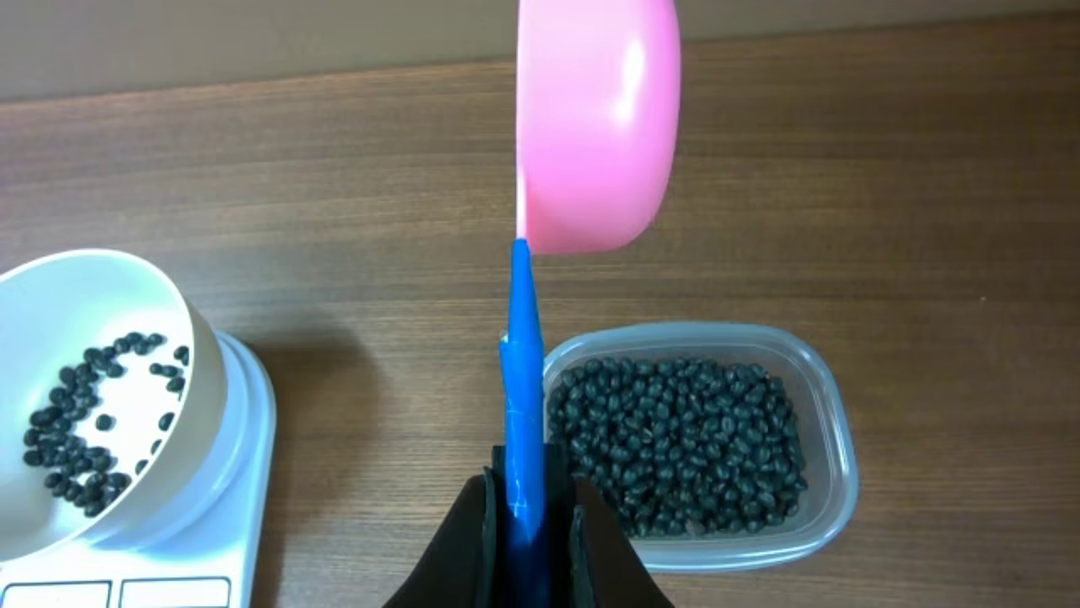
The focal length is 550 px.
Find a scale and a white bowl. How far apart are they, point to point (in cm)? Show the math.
Scale: pixel (156, 566), depth: about 31.8 cm
White bowl: pixel (80, 296), depth: about 33.2 cm
Offset across the image: about 16.8 cm
Depth offset = 33.2 - 31.8 = 1.4 cm
Straight-line distance = sqrt(offset across the image^2 + depth offset^2) = sqrt(16.8^2 + 1.4^2) = 16.9 cm
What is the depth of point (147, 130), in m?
0.491
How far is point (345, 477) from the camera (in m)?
0.352
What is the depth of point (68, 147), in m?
0.492
